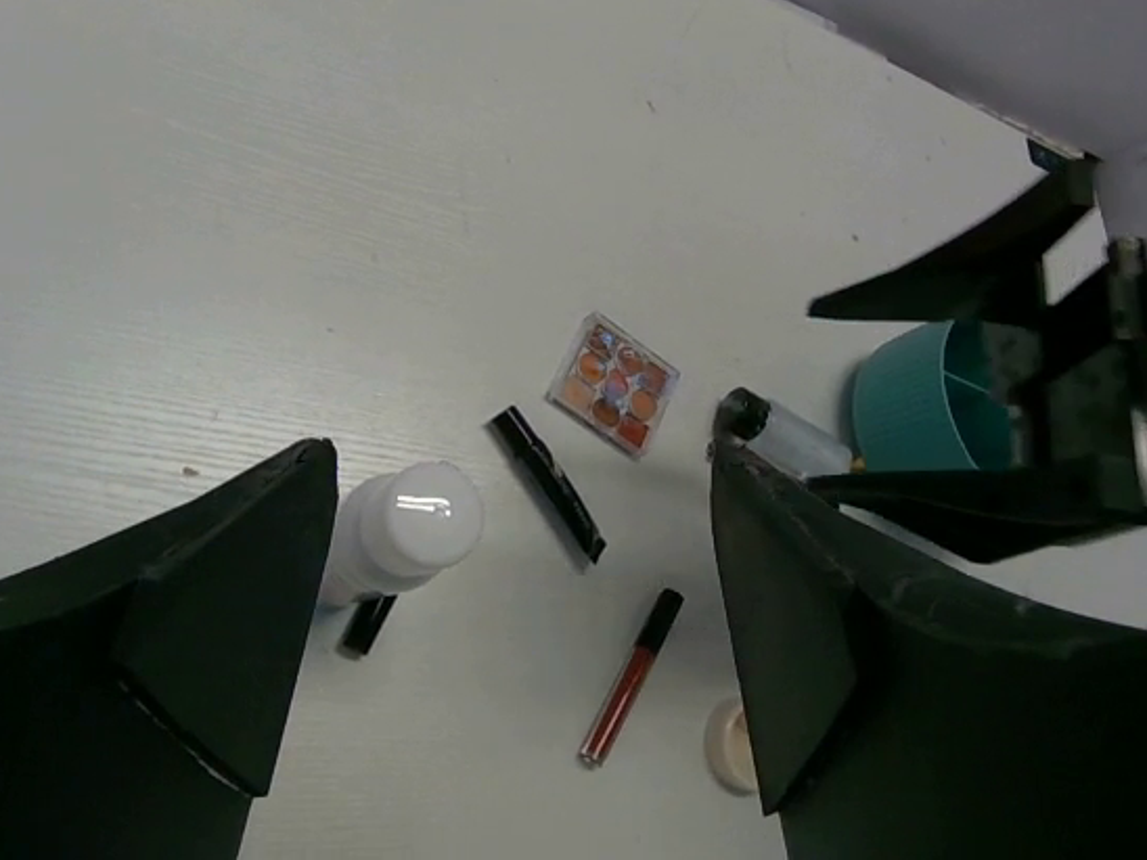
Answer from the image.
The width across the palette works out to 7.2 cm.
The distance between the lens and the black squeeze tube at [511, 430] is 45.6 cm.
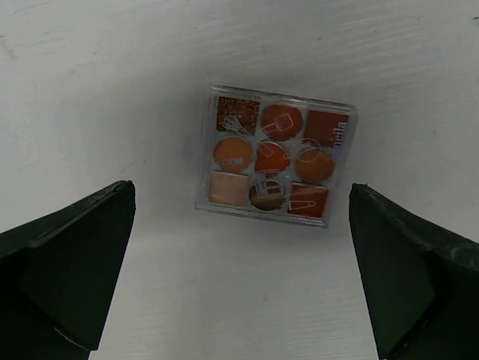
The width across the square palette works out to 7.0 cm.
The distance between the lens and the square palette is 18.7 cm.
